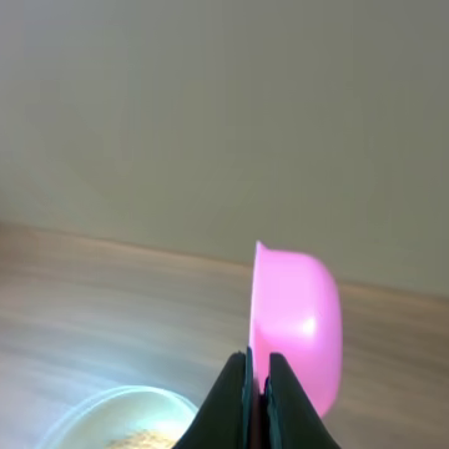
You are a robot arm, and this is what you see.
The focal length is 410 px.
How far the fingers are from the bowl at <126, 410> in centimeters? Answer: 37.8
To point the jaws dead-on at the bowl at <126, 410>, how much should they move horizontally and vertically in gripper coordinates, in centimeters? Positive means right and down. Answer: (-13.7, 27.4)
